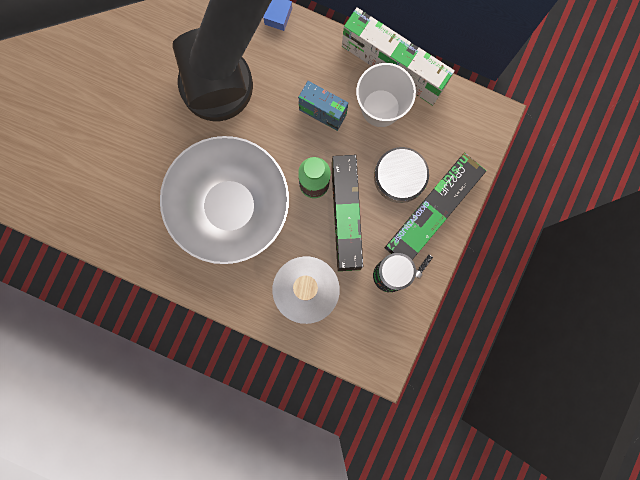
the cup depth (from camera)	138cm
the can at pixel (x=401, y=175) width (real)	8cm
depth reading for the box at pixel (x=397, y=52)	129cm
